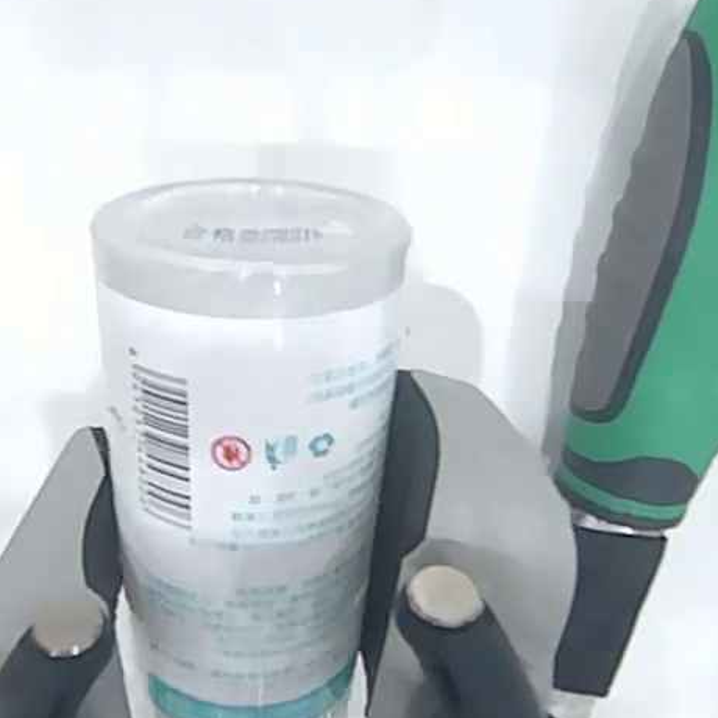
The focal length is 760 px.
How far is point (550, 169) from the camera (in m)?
0.121
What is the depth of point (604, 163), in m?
0.120
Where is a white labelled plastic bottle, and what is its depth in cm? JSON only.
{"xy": [245, 306], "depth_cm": 8.4}
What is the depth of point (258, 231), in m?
0.092
